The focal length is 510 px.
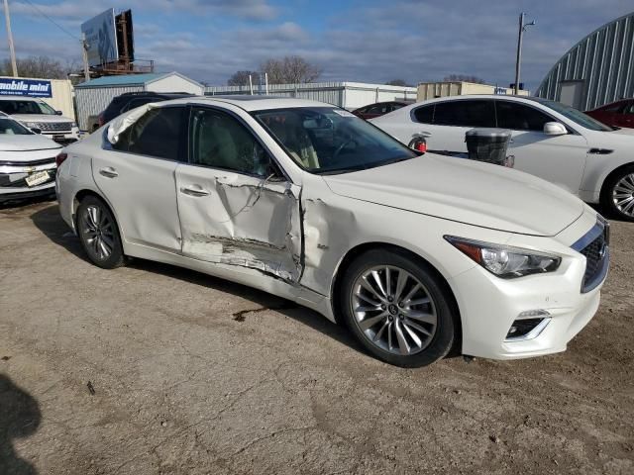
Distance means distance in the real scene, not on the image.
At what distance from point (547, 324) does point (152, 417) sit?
217 cm

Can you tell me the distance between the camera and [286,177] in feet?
11.2

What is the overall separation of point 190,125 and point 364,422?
8.77ft

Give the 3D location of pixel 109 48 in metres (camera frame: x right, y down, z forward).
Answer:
(-17.20, -15.64, 42.56)

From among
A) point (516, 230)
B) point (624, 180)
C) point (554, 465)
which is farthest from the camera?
point (624, 180)

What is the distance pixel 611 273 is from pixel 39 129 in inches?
513

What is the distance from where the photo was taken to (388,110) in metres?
16.1

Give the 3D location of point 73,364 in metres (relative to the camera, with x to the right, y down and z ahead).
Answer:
(-1.54, 0.80, 3.24)

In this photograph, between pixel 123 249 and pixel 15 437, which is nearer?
pixel 15 437

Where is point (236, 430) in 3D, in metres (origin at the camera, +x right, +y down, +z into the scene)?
(-0.41, 0.98, 2.59)

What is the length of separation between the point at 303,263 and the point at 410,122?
508 centimetres

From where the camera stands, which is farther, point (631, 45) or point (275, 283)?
point (631, 45)

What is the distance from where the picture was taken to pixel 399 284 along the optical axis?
299cm

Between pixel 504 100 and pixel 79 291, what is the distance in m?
5.93

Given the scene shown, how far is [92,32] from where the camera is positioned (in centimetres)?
4512

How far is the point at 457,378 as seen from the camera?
3.02 metres

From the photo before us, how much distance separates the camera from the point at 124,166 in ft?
14.5

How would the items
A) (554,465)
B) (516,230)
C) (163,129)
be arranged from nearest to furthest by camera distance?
(554,465)
(516,230)
(163,129)

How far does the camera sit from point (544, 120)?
271 inches

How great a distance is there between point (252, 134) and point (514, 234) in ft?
6.32

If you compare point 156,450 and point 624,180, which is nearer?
point 156,450

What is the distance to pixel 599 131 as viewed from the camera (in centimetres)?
674

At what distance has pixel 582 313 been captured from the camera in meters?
2.97
